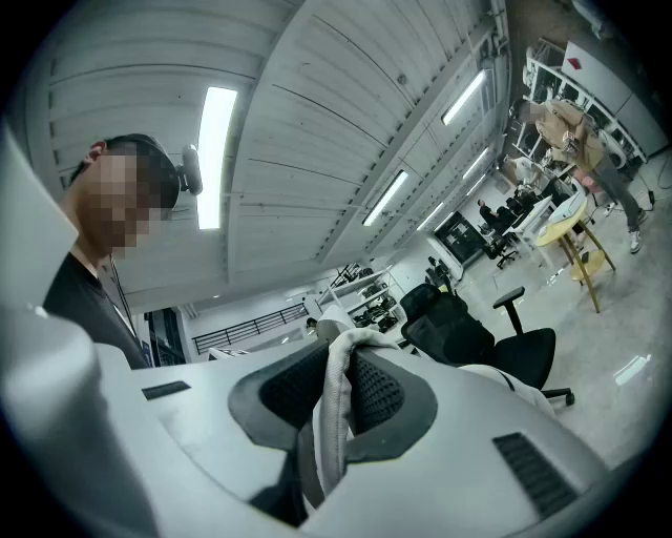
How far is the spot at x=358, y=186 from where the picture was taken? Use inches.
About 102.6 in

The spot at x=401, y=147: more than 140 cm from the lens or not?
Yep

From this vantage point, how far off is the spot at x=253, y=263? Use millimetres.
About 2720 mm

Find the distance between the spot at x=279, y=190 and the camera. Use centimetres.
About 187.7 cm

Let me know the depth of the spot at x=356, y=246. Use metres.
About 4.647 m

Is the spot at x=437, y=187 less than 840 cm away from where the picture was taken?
Yep

